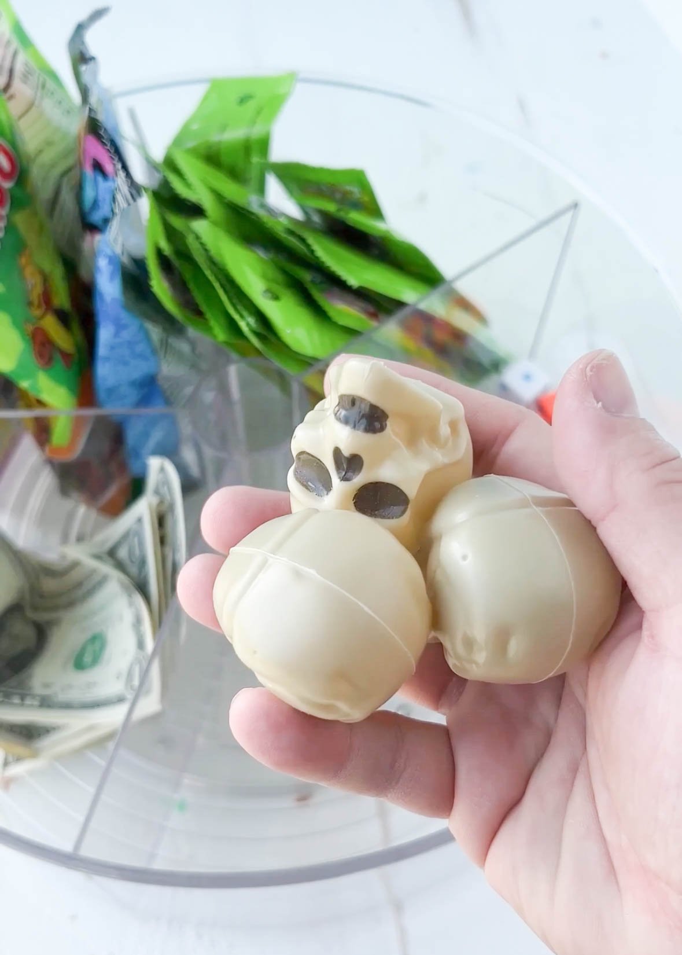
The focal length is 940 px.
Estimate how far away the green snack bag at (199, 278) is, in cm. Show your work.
Edges: (164, 218), (244, 353)
Real size ≈ 3.7 cm
Size in pixels = √((244 - 164)² + (353 - 218)²) = 157 px
Depth = focal length · real size / size in pixels = 940 · 3.7 / 157 = 22.2 cm
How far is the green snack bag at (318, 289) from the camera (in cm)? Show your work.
Edges: (257, 247), (369, 329)
Real size ≈ 3.3 cm
Size in pixels = √((369 - 257)² + (329 - 247)²) = 139 px
Depth = focal length · real size / size in pixels = 940 · 3.3 / 139 = 22.3 cm
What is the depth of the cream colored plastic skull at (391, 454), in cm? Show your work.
Edges: (306, 415), (452, 489)
Real size ≈ 2.7 cm
Size in pixels = √((452 - 306)² + (489 - 415)²) = 164 px
Depth = focal length · real size / size in pixels = 940 · 2.7 / 164 = 15.5 cm
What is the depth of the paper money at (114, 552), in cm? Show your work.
Edges: (65, 547), (159, 625)
Real size ≈ 3.1 cm
Size in pixels = √((159 - 65)² + (625 - 547)²) = 122 px
Depth = focal length · real size / size in pixels = 940 · 3.1 / 122 = 23.9 cm
